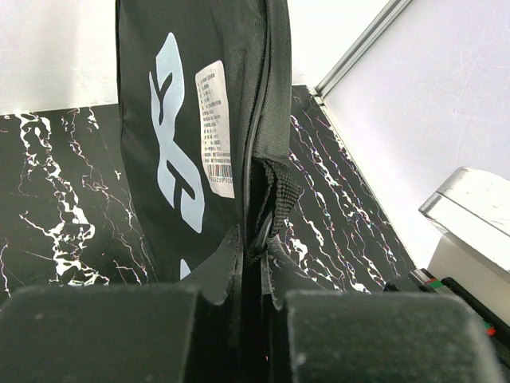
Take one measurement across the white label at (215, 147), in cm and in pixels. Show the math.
True size ≈ 5.7 cm
Edges: (209, 64), (220, 195)
Size in pixels = sqrt((220 - 209)^2 + (195 - 64)^2) = 131 px
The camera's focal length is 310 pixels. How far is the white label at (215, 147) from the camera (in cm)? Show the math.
Depth = focal length * true size / size in pixels = 310 * 5.7 / 131 = 13.5 cm
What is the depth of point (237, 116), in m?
0.115
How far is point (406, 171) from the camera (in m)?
0.713
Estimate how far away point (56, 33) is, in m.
0.370
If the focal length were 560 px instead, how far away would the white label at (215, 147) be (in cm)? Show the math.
Depth = focal length * true size / size in pixels = 560 * 5.7 / 131 = 24.4 cm
